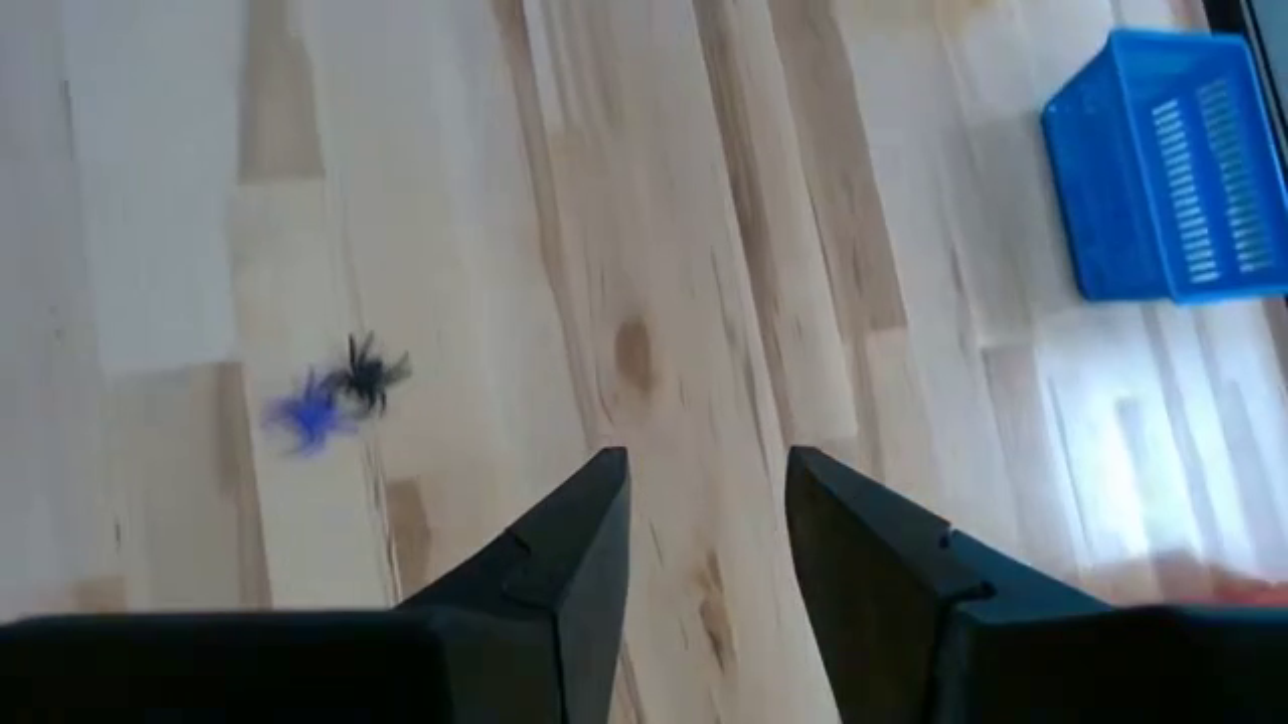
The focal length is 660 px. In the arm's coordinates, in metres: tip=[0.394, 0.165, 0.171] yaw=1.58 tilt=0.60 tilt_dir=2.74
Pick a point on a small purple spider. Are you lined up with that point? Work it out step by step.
Small purple spider: pixel (306, 413)
Where the gripper would land if lowered vertically: (569, 478)
Gap right in the picture ~ -0.104 m
Gap up in the picture ~ 0.025 m
Picture right, in the arm's axes = (cos(yaw), sin(yaw)) = (cos(1.58), sin(1.58)) = (-0.009, 1.000)
Picture up, in the arm's axes = (-sin(yaw), cos(yaw)) = (-1.000, -0.009)
Move = gap right * picture right + gap up * picture up = -0.104 * (-0.009, 1.000) + 0.025 * (-1.000, -0.009) = (-0.024, -0.104) m
Target = tip + move = (0.394, 0.165) + (-0.024, -0.104) = (0.370, 0.061) m
Distance to move = sqrt((-0.024)**2 + (-0.104)**2) = 0.107 m
Lined up (within 0.02 m)? 0.107 >= 0.02, so no
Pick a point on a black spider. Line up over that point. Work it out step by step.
Black spider: pixel (369, 379)
Where the gripper would land if lowered vertically: (569, 478)
Gap right in the picture ~ -0.082 m
Gap up in the picture ~ 0.040 m
Picture right, in the arm's axes = (cos(yaw), sin(yaw)) = (cos(1.58), sin(1.58)) = (-0.009, 1.000)
Picture up, in the arm's axes = (-sin(yaw), cos(yaw)) = (-1.000, -0.009)
Move = gap right * picture right + gap up * picture up = -0.082 * (-0.009, 1.000) + 0.040 * (-1.000, -0.009) = (-0.039, -0.082) m
Target = tip + move = (0.394, 0.165) + (-0.039, -0.082) = (0.355, 0.083) m
Distance to move = sqrt((-0.039)**2 + (-0.082)**2) = 0.091 m
Lined up already (within 0.02 m)? 0.091 >= 0.02, so no
